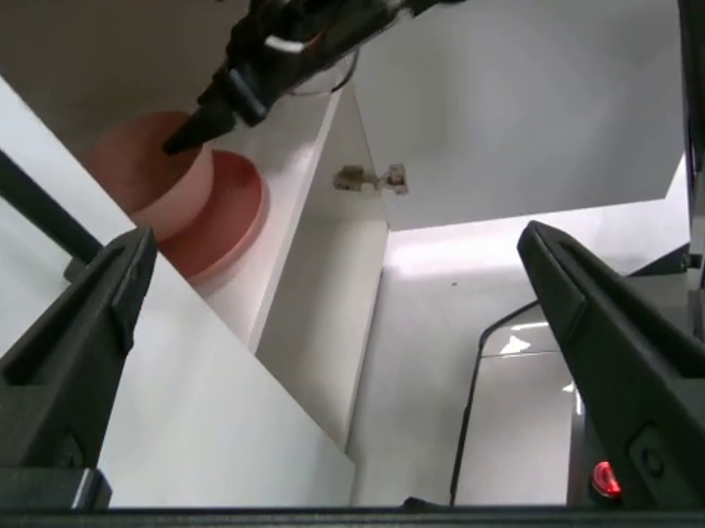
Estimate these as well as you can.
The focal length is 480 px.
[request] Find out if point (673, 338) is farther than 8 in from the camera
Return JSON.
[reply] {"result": false}
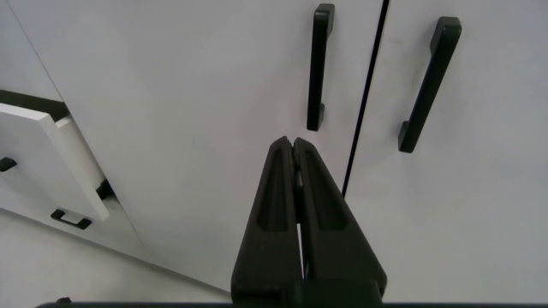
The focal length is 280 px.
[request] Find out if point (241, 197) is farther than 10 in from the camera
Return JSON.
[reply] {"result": true}
